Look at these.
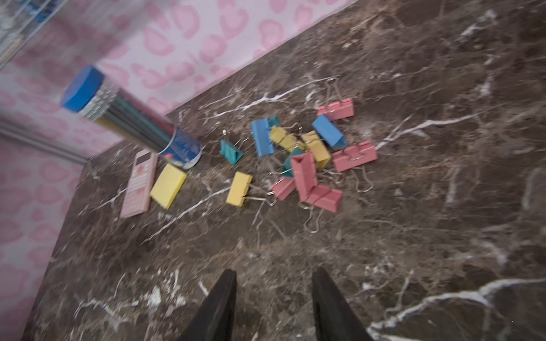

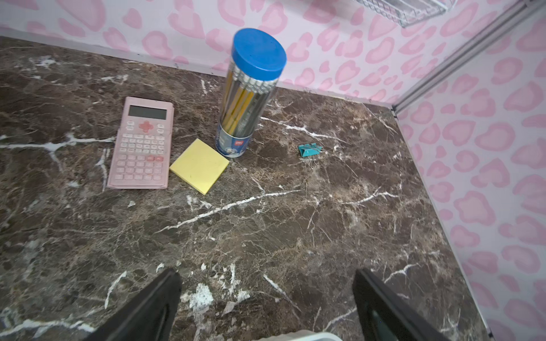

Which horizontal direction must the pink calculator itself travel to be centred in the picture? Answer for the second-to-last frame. right
